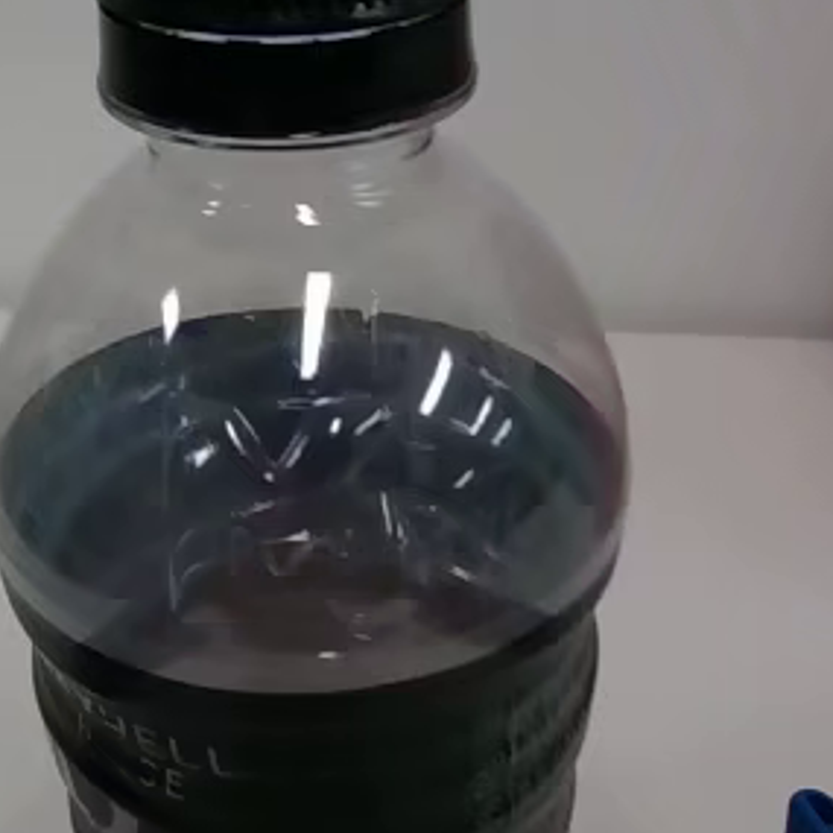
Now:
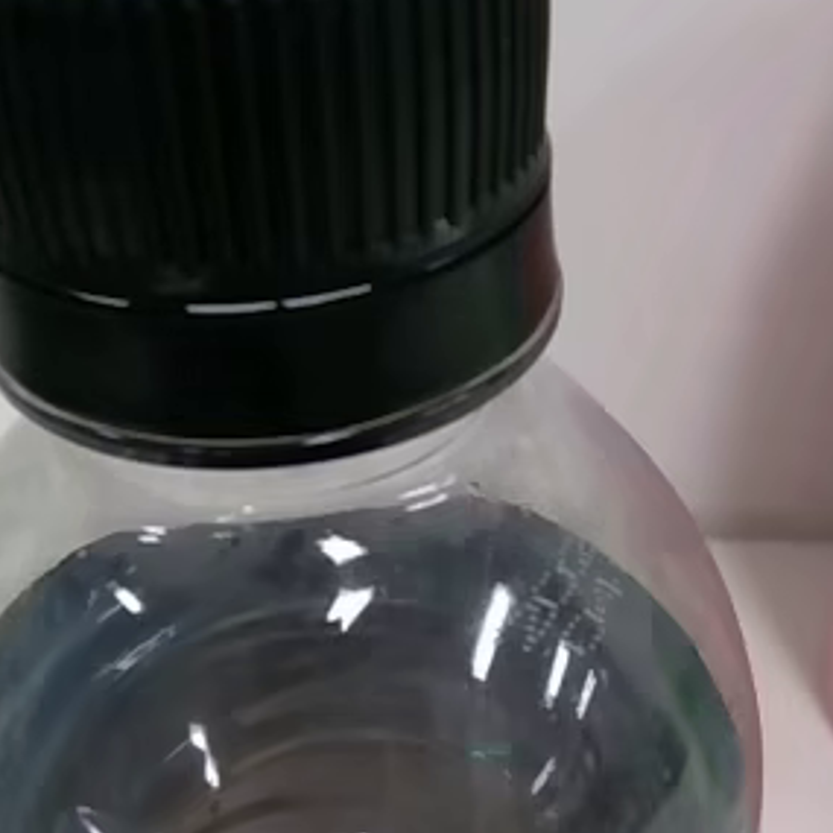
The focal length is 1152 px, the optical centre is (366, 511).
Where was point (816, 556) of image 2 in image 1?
out of view
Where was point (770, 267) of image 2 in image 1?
out of view
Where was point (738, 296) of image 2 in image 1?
out of view
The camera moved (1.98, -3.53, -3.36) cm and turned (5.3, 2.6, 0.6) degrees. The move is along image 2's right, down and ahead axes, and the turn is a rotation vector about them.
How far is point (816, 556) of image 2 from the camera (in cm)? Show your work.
In image 1: out of view, so can't triangulate
Depth by eye ≈ 42.6 cm
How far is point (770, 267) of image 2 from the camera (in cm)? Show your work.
In image 1: out of view, so can't triangulate
Depth by eye ≈ 37.3 cm
